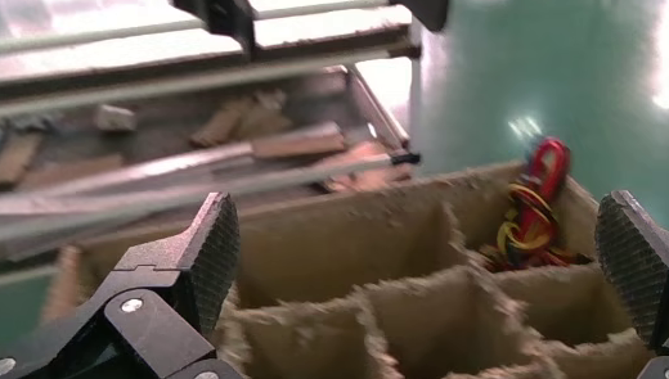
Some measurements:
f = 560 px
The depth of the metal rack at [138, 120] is 1.69 m.
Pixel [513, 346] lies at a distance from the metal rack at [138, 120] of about 1.51 m.
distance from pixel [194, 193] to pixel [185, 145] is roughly 0.29 m
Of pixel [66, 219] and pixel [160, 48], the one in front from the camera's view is pixel [160, 48].
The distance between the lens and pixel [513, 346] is 0.38 m.
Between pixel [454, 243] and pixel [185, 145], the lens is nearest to pixel [454, 243].
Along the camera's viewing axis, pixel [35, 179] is 1.46 m out.
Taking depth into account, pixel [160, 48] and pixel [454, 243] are 0.83 m apart.
